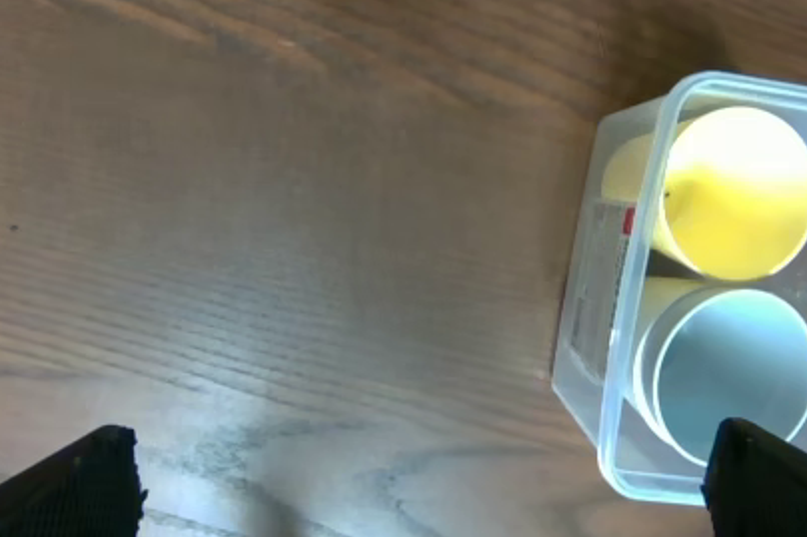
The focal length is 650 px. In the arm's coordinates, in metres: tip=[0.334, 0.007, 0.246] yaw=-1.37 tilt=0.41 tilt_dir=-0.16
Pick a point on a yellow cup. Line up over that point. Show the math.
Yellow cup: pixel (740, 182)
Where the gripper would land: (333, 252)
Gap right in the picture ≈ 0.197 m
Gap up in the picture ≈ 0.040 m
Picture right, in the arm's axes = (cos(yaw), sin(yaw)) = (cos(-1.37), sin(-1.37)) = (0.199, -0.980)
Picture up, in the arm's axes = (-sin(yaw), cos(yaw)) = (0.980, 0.199)
Move = gap right × picture right + gap up × picture up = 0.197 × (0.199, -0.980) + 0.040 × (0.980, 0.199) = (0.078, -0.185) m
New position = tip + move = (0.334, 0.007) + (0.078, -0.185) = (0.412, -0.178) m
Length of the move = √(0.078² + (-0.185)²) = 0.201 m
Lined up to begin with (within 0.02 m)? 0.201 ≥ 0.02, so no
